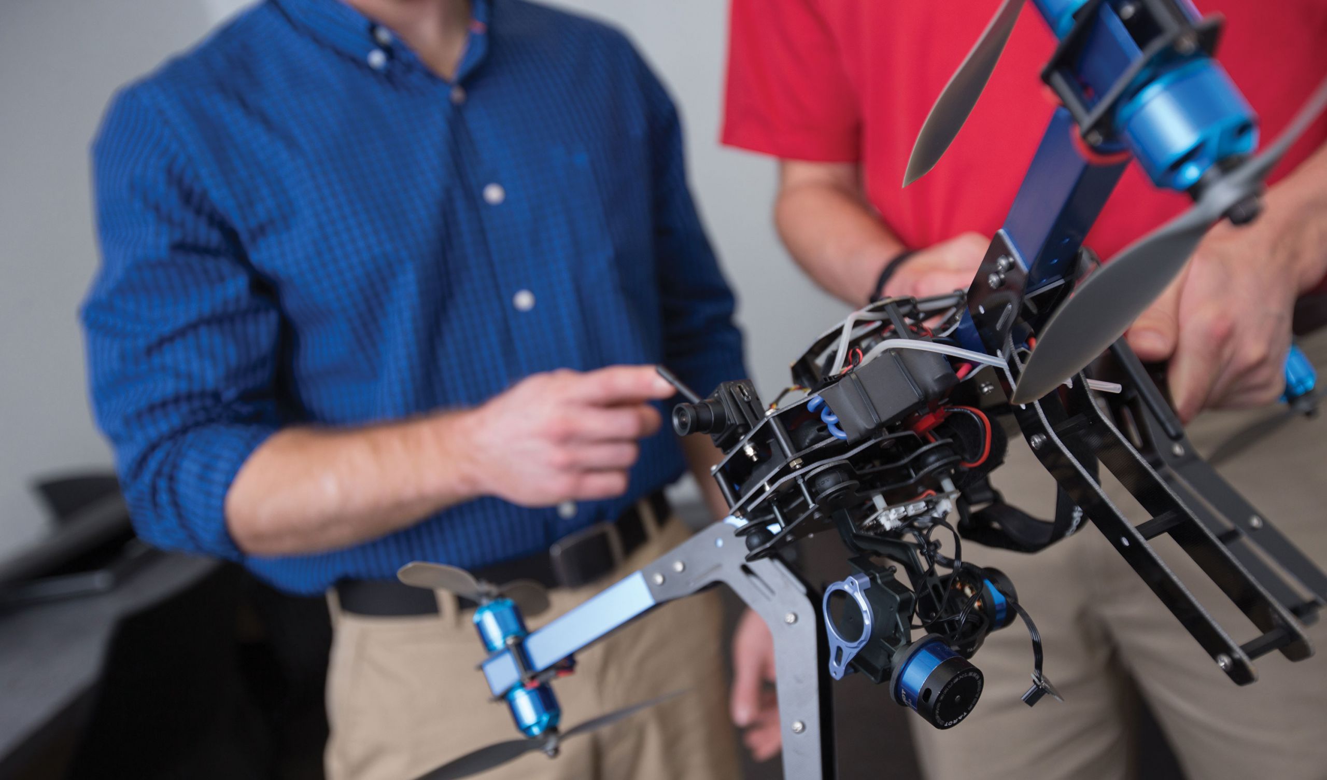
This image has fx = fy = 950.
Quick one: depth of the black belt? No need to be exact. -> 1.12 m
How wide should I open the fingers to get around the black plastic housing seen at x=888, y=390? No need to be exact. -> 0.04 m
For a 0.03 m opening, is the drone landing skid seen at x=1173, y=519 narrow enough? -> no
